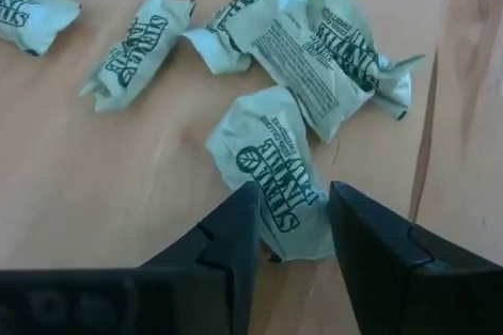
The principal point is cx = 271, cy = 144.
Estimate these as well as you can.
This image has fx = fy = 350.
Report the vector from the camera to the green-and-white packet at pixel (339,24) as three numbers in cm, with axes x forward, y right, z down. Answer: (12.2, 2.5, -4.2)
